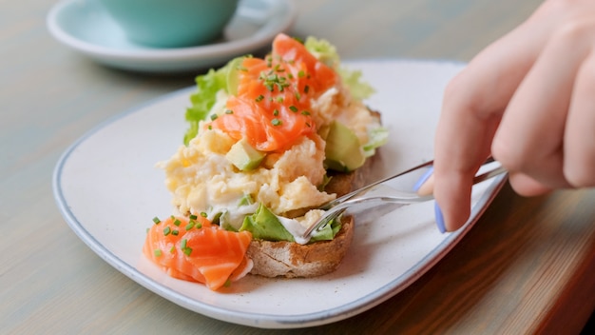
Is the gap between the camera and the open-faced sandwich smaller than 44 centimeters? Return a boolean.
false

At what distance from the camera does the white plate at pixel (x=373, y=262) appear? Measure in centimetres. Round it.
60

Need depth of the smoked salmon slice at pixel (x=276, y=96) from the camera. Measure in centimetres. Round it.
66

